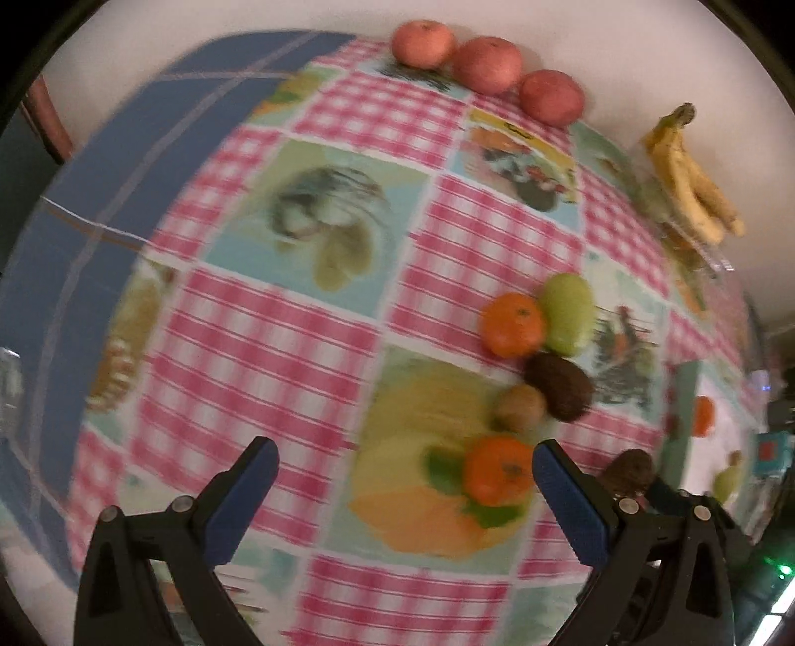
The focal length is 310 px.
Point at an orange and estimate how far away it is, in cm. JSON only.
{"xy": [512, 321], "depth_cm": 14.5}
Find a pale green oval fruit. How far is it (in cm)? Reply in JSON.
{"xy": [567, 306], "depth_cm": 14.7}
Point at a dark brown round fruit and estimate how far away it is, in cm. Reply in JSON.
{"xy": [567, 389], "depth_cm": 14.3}
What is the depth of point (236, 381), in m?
0.138
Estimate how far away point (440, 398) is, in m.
0.157
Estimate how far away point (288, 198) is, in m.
0.165
